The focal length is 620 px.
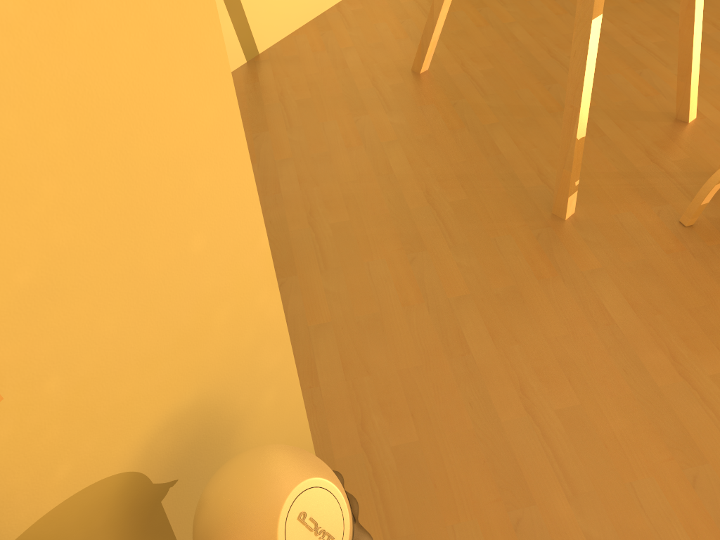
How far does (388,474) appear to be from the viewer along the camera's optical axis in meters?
1.36

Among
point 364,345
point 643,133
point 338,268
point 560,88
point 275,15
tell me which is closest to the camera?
point 364,345

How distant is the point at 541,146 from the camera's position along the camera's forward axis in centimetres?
219

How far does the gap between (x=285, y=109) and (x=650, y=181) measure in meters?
1.37

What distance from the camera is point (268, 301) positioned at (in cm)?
101

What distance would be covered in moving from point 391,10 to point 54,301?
2827mm

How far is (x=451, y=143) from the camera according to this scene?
2240mm

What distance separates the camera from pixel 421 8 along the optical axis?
122 inches

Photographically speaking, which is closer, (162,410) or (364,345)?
(162,410)

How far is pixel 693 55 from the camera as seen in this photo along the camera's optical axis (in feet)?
6.79

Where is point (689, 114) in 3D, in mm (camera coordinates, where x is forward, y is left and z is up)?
(2217, -1171, 554)

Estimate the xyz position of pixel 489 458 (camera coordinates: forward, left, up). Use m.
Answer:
(1.37, -0.28, -0.41)

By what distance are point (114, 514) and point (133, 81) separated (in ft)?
1.92

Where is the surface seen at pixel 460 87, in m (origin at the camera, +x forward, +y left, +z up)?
(2.52, -0.41, 0.74)

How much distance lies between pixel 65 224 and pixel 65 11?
0.20m

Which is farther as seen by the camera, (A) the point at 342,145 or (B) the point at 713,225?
(A) the point at 342,145

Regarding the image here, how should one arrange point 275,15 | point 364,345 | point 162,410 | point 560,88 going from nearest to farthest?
1. point 162,410
2. point 364,345
3. point 560,88
4. point 275,15

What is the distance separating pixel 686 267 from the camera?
1.74 meters

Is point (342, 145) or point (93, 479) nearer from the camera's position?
point (93, 479)

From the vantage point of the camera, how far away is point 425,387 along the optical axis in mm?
1508

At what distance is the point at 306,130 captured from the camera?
2361 mm

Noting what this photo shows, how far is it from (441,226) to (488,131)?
56 centimetres

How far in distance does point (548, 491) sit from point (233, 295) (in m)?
0.82
